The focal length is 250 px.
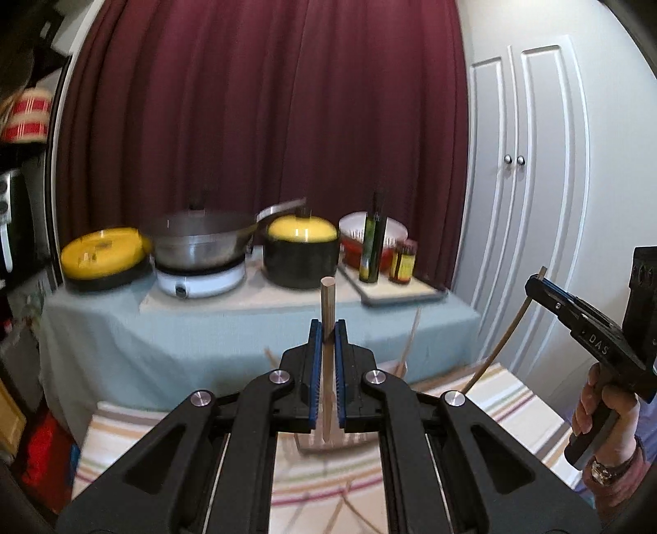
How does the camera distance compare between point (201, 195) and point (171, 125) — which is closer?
point (201, 195)

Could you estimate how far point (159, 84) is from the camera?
0.584 metres

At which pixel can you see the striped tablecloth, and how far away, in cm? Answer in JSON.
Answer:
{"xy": [513, 403], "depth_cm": 41.8}

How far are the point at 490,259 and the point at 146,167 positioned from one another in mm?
1417

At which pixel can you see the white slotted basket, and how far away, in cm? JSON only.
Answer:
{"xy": [306, 446], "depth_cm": 33.0}

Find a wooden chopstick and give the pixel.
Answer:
[327,298]

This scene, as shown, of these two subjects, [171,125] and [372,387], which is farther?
[171,125]

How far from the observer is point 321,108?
81.8 cm

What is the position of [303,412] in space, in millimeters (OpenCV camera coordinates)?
(-7, 43, 66)

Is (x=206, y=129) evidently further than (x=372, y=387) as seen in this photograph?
Yes

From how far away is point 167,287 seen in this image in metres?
0.514

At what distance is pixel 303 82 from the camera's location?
2.456 ft

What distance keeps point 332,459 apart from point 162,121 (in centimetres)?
109.7

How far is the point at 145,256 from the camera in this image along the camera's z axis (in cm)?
55.1

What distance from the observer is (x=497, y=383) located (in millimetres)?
492

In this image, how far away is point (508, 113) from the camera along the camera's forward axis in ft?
2.330

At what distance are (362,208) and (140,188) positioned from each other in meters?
0.890

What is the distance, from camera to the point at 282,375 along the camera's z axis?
0.256 feet

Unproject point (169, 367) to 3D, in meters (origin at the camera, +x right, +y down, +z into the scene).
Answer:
(-0.344, 0.218, 0.439)

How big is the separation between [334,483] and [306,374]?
1.194 ft
